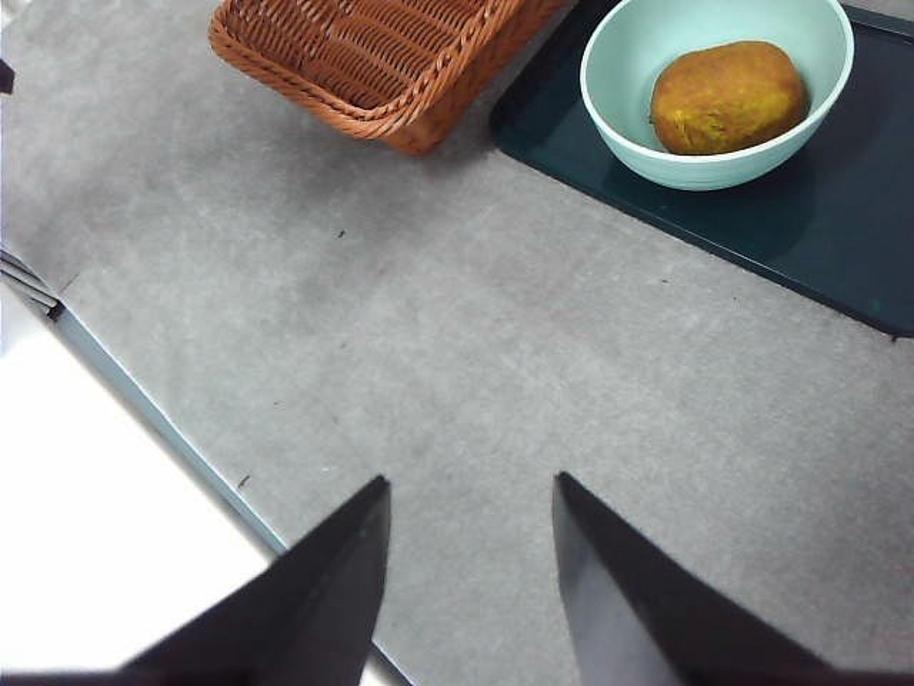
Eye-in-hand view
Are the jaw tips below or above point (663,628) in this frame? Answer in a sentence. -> The jaw tips appear above point (663,628) in the frame.
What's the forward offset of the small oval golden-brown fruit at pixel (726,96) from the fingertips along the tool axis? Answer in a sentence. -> To be level with the small oval golden-brown fruit at pixel (726,96), the gripper must still advance 21.7 centimetres.
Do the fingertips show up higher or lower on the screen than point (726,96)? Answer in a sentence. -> The fingertips are lower in the image.
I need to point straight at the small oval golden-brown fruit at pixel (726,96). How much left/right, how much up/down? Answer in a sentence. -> Relative to where the gripper currently aims, the small oval golden-brown fruit at pixel (726,96) lies 11.9 centimetres to the right and 6.9 centimetres up.
